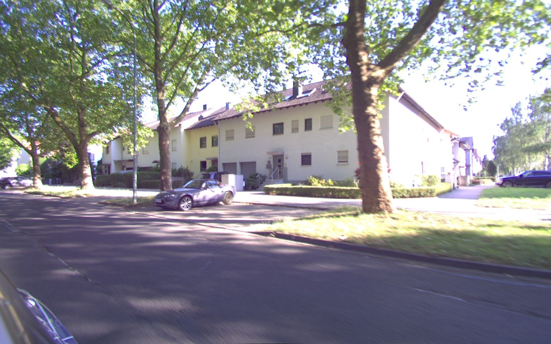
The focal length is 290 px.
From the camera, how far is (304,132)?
22965mm

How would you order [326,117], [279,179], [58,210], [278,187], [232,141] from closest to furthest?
1. [58,210]
2. [278,187]
3. [326,117]
4. [279,179]
5. [232,141]

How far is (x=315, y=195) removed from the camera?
1643cm

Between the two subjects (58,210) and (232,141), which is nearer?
(58,210)

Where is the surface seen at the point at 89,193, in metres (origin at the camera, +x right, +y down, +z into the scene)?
(-13.48, 1.63, 21.30)

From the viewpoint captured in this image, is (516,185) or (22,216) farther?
(516,185)

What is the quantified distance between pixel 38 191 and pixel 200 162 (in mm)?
15482

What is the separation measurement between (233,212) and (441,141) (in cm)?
3324

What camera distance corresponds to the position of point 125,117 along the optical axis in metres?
23.5

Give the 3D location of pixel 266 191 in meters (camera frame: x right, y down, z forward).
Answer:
(-0.36, 1.56, 22.67)

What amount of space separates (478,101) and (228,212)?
959 cm

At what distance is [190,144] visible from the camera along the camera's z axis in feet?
114

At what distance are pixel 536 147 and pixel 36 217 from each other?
50601 millimetres

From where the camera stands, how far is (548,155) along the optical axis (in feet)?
133

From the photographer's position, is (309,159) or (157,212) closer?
(157,212)

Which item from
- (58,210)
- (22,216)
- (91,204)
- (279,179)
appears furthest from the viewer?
(279,179)

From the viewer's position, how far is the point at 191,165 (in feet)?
114

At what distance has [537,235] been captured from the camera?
5.70 metres

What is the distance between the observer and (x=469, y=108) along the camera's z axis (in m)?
9.58

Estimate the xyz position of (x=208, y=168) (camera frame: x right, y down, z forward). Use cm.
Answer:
(-714, -32, 3264)

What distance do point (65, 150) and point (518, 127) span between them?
66.5 metres

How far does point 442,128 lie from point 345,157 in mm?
19500

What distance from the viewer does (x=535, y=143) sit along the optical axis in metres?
42.4
